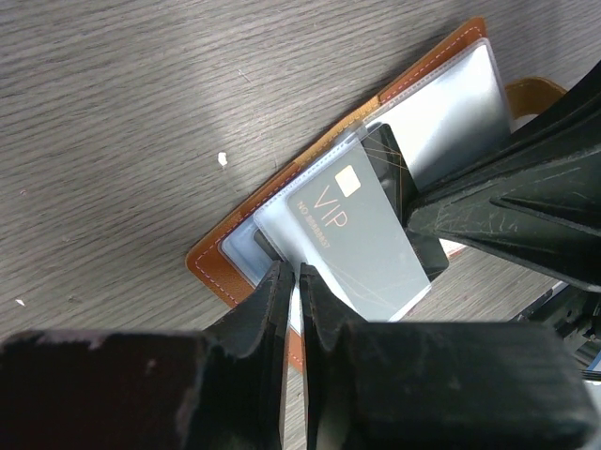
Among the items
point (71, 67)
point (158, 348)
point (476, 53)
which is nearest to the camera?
point (158, 348)

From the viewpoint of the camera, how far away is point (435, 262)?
0.616 feet

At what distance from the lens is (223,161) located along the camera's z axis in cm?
13.4

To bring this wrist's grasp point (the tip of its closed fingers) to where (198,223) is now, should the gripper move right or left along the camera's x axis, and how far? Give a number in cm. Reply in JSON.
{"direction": "left", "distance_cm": 3.5}

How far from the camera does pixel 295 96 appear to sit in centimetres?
13.9

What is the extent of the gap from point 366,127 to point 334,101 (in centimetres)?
1.6

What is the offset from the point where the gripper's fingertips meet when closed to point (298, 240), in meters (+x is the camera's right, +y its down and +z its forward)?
(0.002, -0.013, -0.001)

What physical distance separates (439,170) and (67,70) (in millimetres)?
147

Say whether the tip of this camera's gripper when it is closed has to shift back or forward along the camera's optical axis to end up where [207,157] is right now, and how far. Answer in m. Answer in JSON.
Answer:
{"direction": "back", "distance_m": 0.019}

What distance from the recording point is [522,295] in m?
0.266

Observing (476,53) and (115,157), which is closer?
(115,157)

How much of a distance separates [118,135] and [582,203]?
0.551 ft

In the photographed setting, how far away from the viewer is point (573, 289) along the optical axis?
0.292 metres

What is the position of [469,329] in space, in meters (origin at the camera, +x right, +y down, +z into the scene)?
(0.016, 0.010, 0.034)

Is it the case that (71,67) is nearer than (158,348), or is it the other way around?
(158,348)

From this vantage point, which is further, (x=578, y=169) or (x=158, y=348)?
(x=578, y=169)

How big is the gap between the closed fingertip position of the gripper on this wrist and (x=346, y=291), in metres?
0.032

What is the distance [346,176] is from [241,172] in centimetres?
4.2

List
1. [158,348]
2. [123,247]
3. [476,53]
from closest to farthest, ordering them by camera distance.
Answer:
[158,348] → [123,247] → [476,53]

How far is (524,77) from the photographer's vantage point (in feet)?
0.636

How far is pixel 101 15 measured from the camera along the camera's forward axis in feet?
0.341

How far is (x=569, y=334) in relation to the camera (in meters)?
0.293

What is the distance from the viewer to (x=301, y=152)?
14.7 cm

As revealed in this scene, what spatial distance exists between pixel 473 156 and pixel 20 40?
17.6cm

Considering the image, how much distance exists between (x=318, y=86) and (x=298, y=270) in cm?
7.3

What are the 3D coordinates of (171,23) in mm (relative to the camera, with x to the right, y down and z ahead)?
(-40, -63, 113)

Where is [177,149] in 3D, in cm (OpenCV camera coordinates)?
(-4.2, -2.6, 12.5)
